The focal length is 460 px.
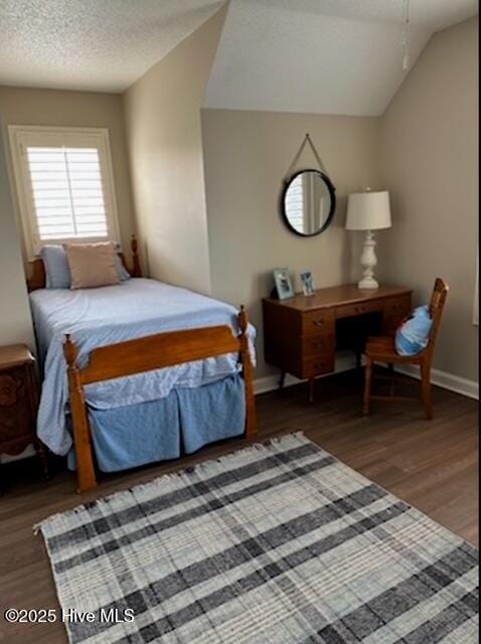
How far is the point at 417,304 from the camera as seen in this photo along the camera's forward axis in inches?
144

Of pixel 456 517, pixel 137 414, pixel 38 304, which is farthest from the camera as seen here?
pixel 38 304

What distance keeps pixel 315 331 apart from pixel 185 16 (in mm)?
2067

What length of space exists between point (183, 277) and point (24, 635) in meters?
2.56

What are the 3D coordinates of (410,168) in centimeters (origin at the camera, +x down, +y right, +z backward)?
(-117, 129, -352)

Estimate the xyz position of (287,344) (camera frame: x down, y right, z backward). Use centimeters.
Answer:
(16, 33, -329)

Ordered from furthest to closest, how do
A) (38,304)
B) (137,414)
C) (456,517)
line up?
1. (38,304)
2. (137,414)
3. (456,517)

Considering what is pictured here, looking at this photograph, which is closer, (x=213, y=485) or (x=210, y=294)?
(x=213, y=485)

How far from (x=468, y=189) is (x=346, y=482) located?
212 centimetres

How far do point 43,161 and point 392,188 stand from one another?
2.95 m

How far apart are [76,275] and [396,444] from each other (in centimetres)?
269

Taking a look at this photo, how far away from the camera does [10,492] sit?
2.44m

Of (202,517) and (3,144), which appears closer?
(202,517)

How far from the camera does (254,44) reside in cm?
274

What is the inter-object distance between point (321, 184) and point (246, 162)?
66 centimetres

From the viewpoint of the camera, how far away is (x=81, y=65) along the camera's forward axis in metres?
3.37

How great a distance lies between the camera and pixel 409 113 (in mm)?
3463

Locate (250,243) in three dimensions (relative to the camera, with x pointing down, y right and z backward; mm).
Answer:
(-581, 70, -3389)

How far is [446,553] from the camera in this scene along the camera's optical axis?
73.4 inches

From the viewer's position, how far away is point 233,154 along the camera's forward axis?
321 centimetres

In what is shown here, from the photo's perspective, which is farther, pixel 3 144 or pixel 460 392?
pixel 460 392

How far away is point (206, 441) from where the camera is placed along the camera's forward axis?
276 cm

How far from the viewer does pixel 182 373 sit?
261 cm
